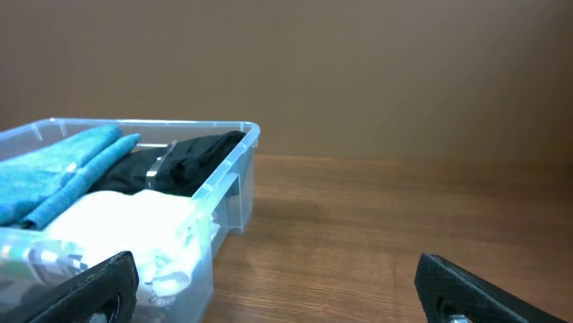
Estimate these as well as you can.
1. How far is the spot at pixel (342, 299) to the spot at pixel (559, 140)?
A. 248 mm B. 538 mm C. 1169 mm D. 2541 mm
B
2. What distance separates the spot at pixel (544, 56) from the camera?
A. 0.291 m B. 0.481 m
B
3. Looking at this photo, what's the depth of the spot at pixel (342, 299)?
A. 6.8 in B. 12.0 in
B
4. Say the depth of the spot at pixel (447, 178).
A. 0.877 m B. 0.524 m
B
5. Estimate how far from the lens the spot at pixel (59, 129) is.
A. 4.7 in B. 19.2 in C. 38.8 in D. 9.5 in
B
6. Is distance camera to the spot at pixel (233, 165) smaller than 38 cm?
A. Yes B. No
A
